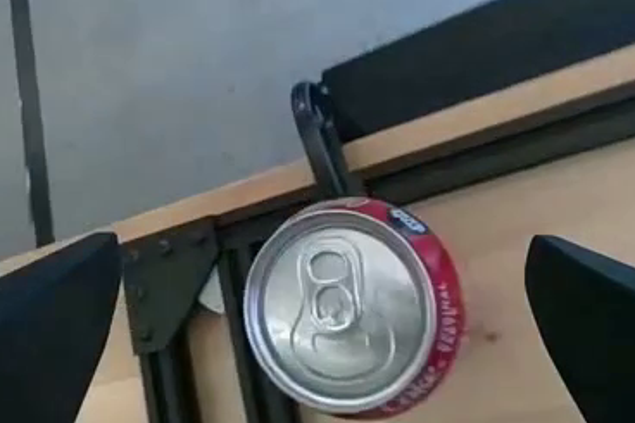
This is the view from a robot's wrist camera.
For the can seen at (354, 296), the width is 0.060 m.
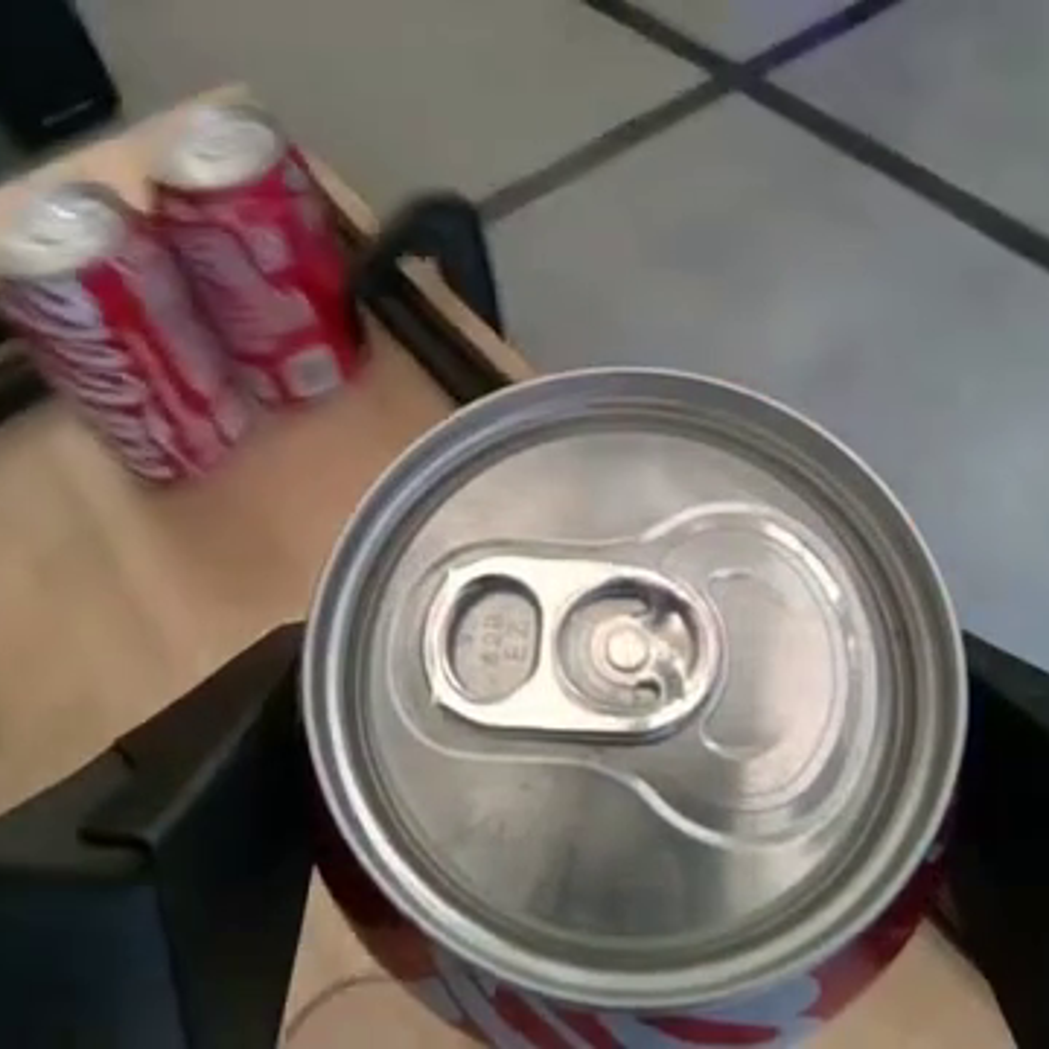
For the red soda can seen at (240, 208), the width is 0.059 m.
